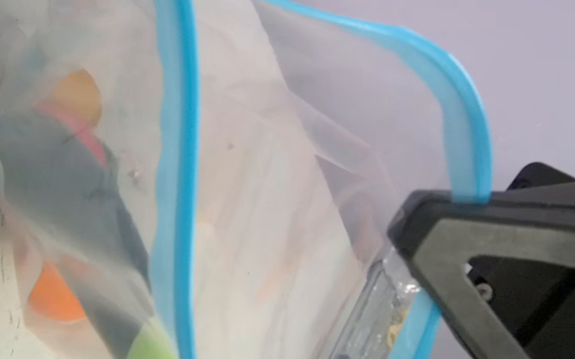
| depth to point (414,221) | 12.1 cm. |
| camera range to point (15,264) | 27.8 cm. |
| point (7,328) or point (181,341) farther away | Point (7,328). |
| farther object (point (26,348) | point (564,12)) | Point (564,12). |
| point (183,318) depth estimate | 6.6 cm. |
| 3D dist point (7,328) to point (15,264) | 4.1 cm. |
| point (26,348) to point (414,221) dist | 28.7 cm. |
